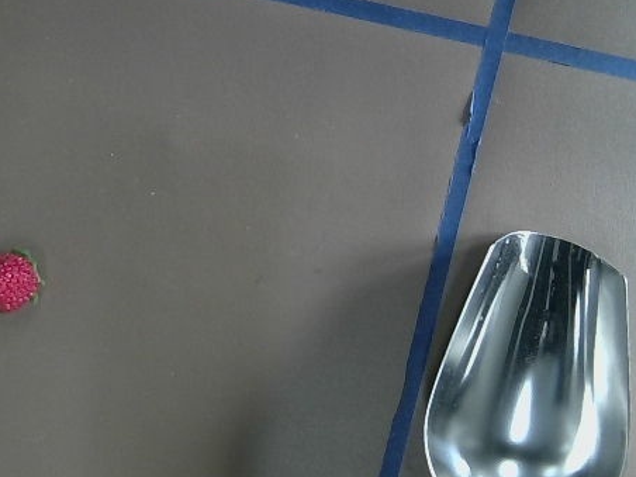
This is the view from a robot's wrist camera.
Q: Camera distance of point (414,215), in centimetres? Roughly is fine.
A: Depth: 35 cm.
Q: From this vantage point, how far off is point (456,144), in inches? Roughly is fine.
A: It's about 14 in away.
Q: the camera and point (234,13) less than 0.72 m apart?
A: Yes
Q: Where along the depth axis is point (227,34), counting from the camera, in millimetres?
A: Estimated at 347 mm.
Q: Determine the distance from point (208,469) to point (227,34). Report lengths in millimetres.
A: ~237 mm
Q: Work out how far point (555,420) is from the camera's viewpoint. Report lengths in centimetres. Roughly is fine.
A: I'd estimate 33 cm.
